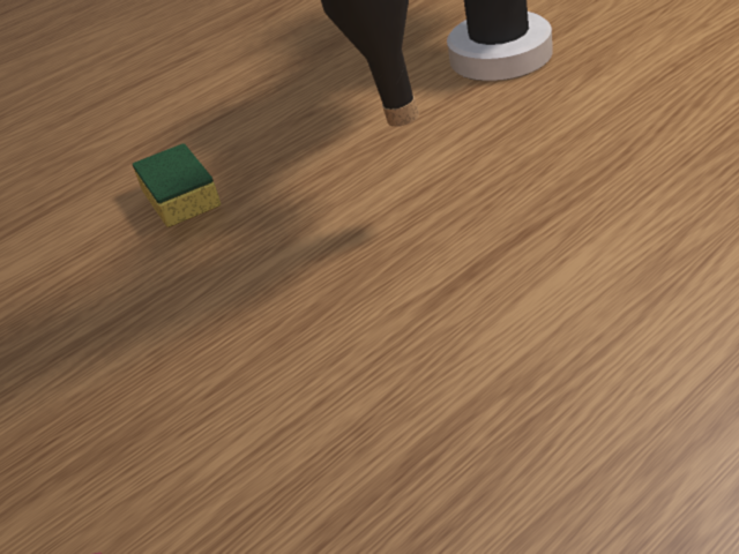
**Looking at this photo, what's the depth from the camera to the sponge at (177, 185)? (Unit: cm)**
100.8 centimeters

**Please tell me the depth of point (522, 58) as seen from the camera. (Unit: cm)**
111.8 centimeters

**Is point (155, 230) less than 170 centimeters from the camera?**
yes

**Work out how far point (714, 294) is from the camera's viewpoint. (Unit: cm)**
79.1 centimeters

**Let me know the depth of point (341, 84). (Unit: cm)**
119.9 centimeters

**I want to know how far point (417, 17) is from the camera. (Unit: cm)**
131.3 centimeters

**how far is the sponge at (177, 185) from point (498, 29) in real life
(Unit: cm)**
40.1 centimeters

